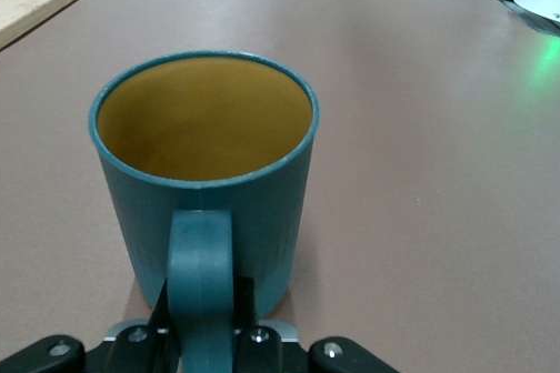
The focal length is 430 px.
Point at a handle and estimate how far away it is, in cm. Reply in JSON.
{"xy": [201, 304], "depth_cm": 11.5}
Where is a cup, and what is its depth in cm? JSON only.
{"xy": [203, 134], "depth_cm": 18.7}
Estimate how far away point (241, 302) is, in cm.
13.7
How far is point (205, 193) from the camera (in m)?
0.122
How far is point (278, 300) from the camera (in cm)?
19.8
